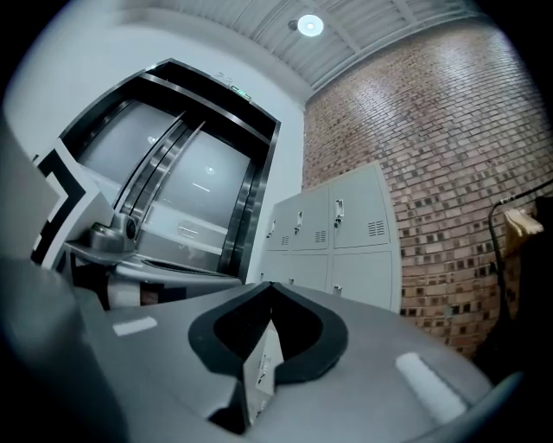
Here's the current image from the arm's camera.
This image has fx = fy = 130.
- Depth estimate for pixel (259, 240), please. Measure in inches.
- Roughly 43.0 in from the viewpoint.
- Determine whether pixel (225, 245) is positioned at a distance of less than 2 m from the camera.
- Yes
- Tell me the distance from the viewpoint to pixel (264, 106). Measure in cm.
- Roughly 168.2 cm.
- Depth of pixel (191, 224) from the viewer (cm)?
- Close to 97.4 cm.
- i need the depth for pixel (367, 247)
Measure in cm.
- I'd estimate 48.7 cm.
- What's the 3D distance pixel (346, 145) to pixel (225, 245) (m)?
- About 1.696 m, straight-line.
